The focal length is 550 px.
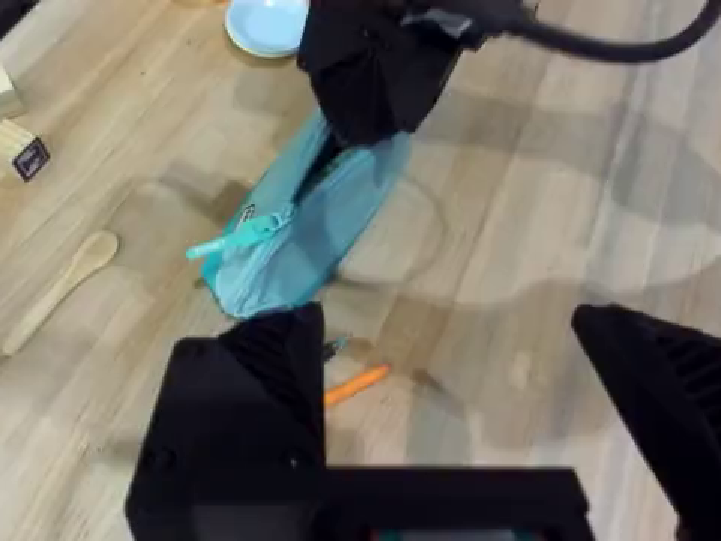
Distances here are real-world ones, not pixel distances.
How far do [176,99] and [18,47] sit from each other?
5.73 inches

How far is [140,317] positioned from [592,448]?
13.80 inches

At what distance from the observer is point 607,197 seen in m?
0.516

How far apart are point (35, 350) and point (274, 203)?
0.656 feet

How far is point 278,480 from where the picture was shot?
0.100m

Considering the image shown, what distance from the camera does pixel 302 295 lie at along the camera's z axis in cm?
39.7

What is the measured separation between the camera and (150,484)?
10.2 centimetres

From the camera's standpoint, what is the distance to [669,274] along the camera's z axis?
1.627 feet

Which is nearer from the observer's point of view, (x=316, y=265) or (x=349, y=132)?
(x=349, y=132)

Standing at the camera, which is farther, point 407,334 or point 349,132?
point 407,334

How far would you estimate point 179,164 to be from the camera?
1.466 feet

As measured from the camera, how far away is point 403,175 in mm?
484

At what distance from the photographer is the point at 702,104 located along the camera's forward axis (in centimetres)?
58.6

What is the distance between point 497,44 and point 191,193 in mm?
346

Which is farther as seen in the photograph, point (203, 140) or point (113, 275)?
point (203, 140)

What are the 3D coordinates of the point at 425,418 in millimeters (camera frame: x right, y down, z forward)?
(48, 109, 405)

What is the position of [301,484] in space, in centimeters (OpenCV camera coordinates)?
(-1.1, 3.9, 9.9)
